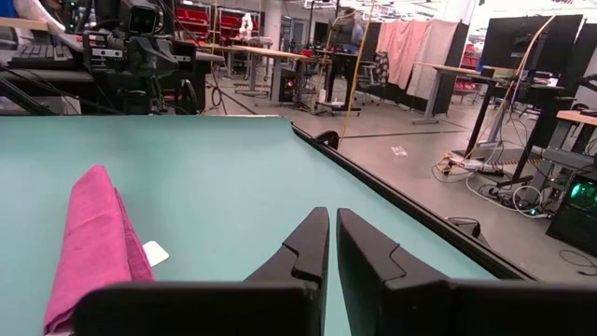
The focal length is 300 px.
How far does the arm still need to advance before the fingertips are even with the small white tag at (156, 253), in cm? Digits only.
17.7
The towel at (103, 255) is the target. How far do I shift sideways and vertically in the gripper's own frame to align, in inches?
left 7.6, down 4.5
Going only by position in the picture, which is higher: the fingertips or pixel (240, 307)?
the fingertips
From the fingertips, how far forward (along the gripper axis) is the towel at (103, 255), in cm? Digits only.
13.4
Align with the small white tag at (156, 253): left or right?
left
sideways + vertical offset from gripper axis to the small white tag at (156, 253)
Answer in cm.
left 16.9, down 14.5
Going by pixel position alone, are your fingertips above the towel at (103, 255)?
yes
